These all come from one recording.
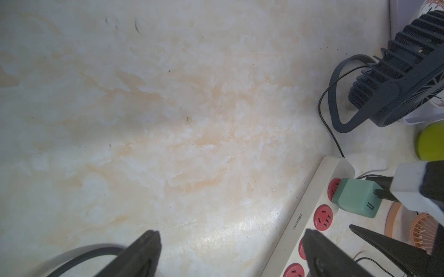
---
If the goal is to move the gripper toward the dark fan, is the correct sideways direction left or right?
right
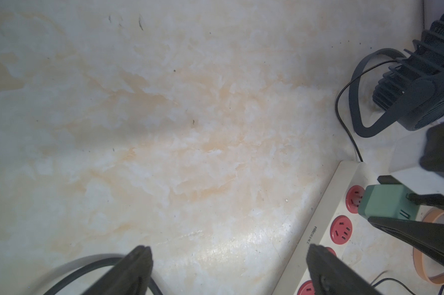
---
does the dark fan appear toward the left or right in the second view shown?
right
